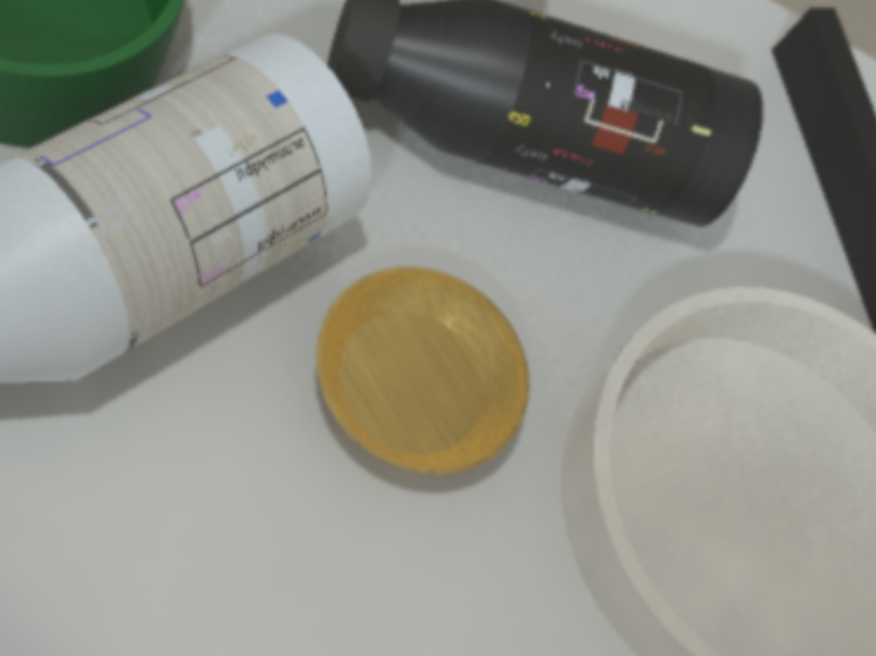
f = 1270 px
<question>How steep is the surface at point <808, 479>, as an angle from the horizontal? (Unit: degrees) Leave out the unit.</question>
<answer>0</answer>
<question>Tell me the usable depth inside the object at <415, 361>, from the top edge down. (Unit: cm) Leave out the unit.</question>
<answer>1</answer>
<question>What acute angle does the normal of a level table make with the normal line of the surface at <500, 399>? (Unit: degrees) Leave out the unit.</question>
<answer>50</answer>
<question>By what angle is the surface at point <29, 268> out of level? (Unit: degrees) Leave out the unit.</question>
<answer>32</answer>
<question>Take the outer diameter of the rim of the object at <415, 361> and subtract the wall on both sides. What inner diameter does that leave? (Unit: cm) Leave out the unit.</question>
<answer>6</answer>
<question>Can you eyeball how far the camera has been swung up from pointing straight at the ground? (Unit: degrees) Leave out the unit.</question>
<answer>32</answer>
